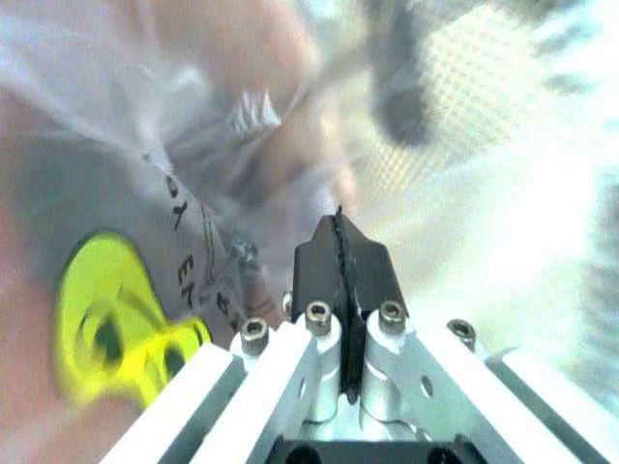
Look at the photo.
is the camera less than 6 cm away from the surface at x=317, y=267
No
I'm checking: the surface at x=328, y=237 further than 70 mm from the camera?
Yes
